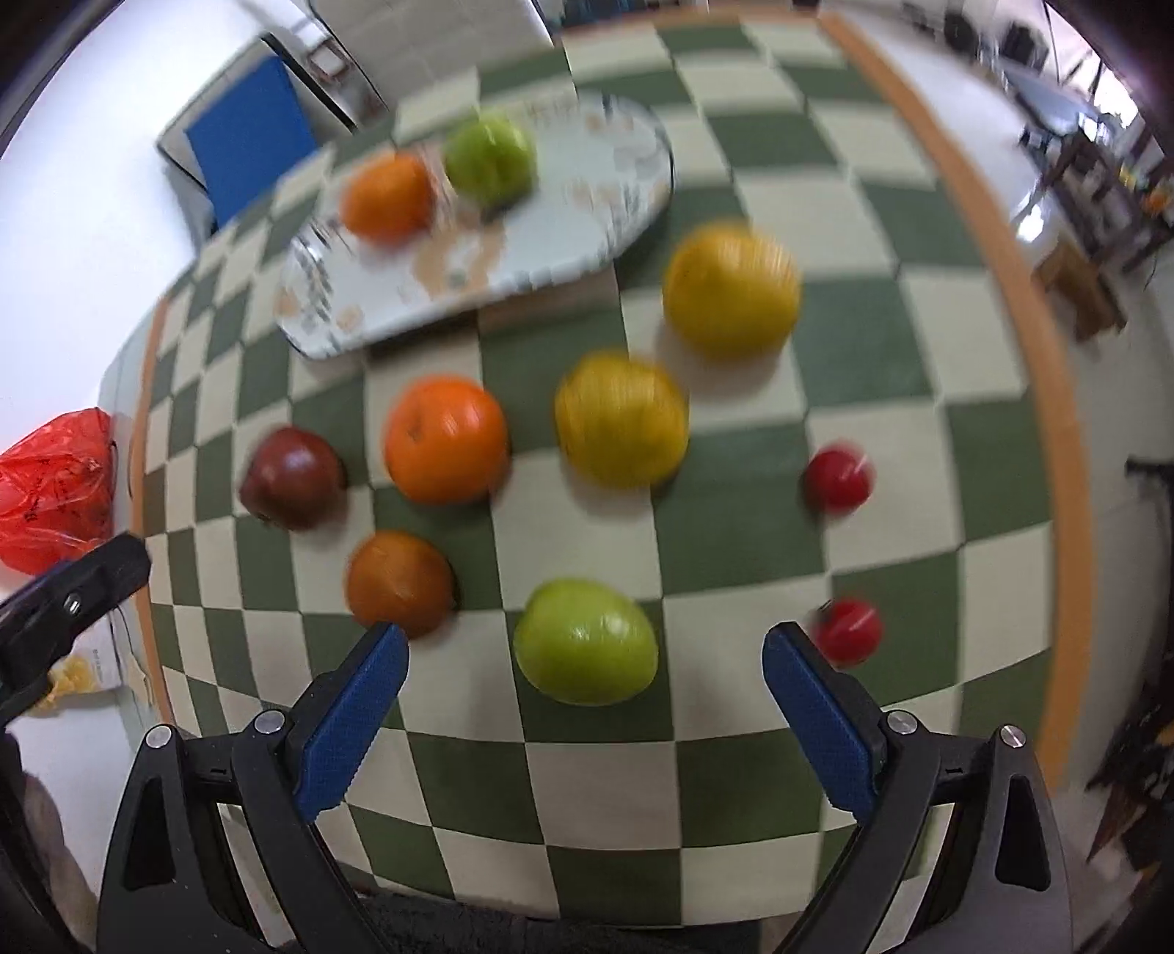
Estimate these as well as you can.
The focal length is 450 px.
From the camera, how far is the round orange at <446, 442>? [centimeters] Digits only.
18.7
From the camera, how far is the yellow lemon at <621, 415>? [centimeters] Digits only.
16.2
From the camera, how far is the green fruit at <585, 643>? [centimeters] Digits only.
16.8
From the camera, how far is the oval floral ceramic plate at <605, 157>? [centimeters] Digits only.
21.5
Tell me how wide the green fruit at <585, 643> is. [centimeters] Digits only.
5.9
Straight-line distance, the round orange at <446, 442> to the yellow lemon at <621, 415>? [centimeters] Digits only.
7.7
